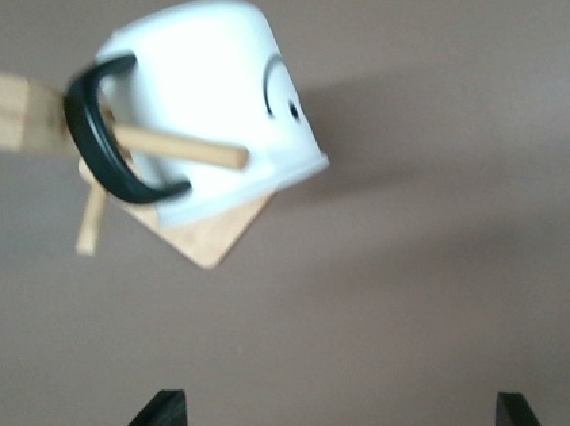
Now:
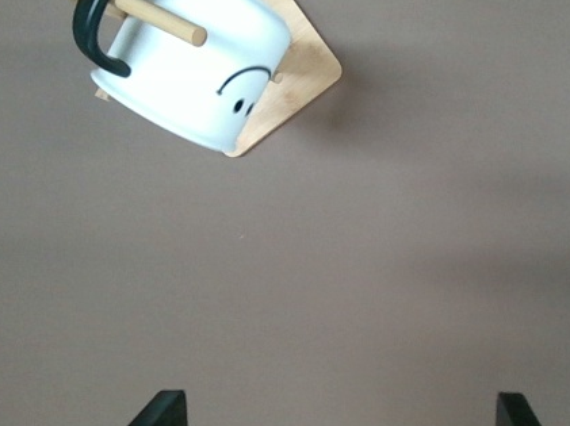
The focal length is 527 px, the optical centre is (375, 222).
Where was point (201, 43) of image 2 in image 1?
[244, 165]
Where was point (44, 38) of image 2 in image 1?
out of view
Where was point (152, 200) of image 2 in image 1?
[127, 338]
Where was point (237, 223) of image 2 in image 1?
[232, 336]
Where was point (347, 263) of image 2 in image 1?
[362, 343]
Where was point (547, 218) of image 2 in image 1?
[549, 239]
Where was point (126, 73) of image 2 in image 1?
moved
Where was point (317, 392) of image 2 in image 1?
out of view
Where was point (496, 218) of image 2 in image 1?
[500, 253]
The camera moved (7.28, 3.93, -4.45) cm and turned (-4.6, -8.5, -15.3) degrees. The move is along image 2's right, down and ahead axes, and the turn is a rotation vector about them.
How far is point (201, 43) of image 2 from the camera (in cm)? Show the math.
In image 1: (244, 165)
Lens distortion: small
Without the rotation = (244, 165) rotated by (4.6, 8.5, 15.3) degrees = (347, 102)
Disparity in x = 347 − 201 = 146 px
Pixels from centre = 347 − 375 = -28 px
Depth = (focal length × move right − pixels from centre × move ahead) / disparity = (527 × 7.28 − (-28) × (-4.45)) / 146 = (3836.56 − 124.6) / 146 = 3711.96 / 146 = 25.4 cm
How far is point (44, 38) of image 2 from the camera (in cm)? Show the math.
In image 1: out of view, so can't triangulate
Depth by eye ≈ 58.4 cm
